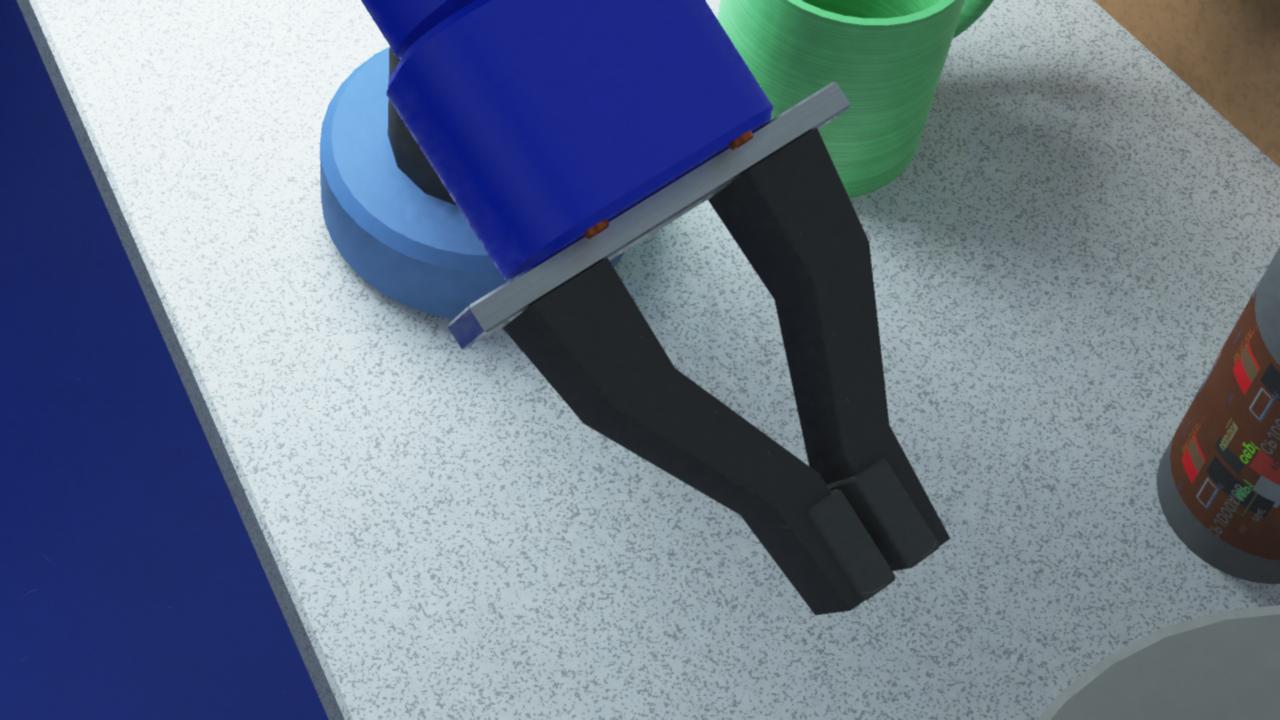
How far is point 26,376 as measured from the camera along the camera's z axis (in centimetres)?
164.8

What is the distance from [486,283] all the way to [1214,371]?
9.30 inches

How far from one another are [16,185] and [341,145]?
1.119m

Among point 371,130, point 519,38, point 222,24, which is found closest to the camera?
point 519,38

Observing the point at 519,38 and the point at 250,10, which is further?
the point at 250,10

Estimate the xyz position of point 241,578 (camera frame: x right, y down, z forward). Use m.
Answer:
(-0.293, 0.161, 1.565)

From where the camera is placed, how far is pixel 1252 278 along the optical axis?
77.5 centimetres

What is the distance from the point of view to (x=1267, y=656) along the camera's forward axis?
644 mm

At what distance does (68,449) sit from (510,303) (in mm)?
1293

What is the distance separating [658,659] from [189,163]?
250mm

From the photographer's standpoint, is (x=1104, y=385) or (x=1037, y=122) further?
(x=1037, y=122)

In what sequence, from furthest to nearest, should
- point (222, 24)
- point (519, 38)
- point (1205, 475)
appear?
point (222, 24) > point (1205, 475) > point (519, 38)

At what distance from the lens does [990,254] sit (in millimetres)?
768

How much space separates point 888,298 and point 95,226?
1.127 m

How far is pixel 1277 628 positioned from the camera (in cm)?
64.0

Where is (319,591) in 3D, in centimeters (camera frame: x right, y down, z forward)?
(-9.9, 7.2, 65.8)

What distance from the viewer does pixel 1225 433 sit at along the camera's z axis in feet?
2.172

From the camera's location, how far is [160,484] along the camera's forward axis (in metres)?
1.604

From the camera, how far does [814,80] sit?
72.6 cm

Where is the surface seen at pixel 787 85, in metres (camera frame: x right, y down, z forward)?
(0.051, -0.095, 0.733)

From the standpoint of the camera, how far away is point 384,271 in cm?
71.3

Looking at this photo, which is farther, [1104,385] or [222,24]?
[222,24]

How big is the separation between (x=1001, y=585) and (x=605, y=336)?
0.328 metres
